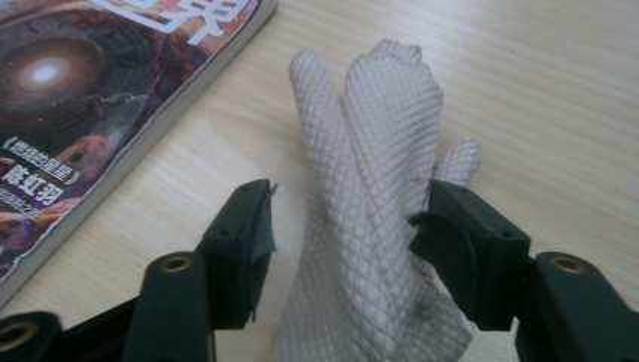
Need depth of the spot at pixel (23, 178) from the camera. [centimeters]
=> Approximately 12.8 cm
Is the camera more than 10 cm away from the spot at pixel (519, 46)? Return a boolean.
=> True
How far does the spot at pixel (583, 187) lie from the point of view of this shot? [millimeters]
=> Approximately 145 mm
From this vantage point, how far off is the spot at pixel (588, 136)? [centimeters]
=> Approximately 15.8 cm
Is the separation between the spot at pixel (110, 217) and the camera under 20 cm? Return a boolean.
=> True
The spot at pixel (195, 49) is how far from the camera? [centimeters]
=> Approximately 16.4 cm
